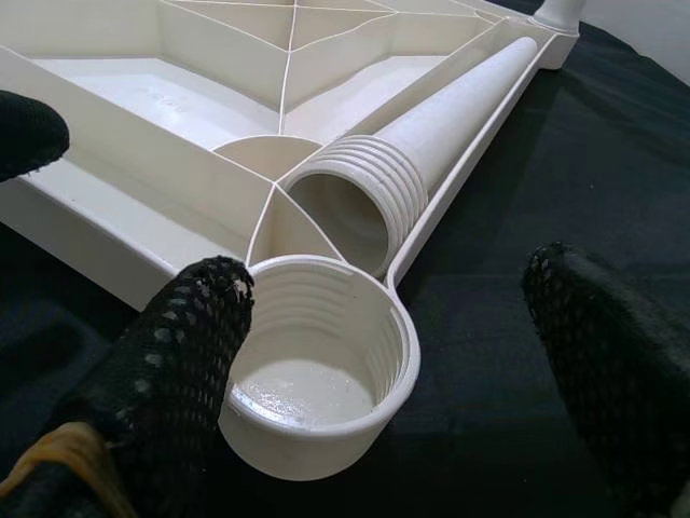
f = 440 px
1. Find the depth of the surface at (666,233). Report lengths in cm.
28.5 cm
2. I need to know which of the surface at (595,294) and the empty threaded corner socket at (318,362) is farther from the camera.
the empty threaded corner socket at (318,362)
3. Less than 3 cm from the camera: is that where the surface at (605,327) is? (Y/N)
N
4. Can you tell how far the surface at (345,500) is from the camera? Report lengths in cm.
13.5 cm
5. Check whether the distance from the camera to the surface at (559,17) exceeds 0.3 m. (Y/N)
Y
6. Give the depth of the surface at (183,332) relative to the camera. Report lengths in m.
0.069 m
